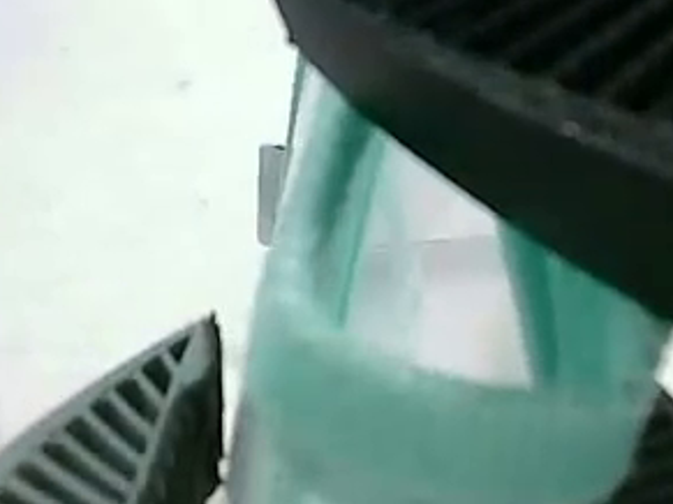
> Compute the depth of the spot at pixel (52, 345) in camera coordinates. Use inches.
13.1
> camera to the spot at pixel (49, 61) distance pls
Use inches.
17.1
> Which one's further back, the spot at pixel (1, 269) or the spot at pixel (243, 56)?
spot at pixel (243, 56)
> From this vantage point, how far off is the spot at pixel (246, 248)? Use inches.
14.4
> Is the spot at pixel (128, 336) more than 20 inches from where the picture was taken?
no
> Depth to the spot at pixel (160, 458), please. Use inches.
4.2
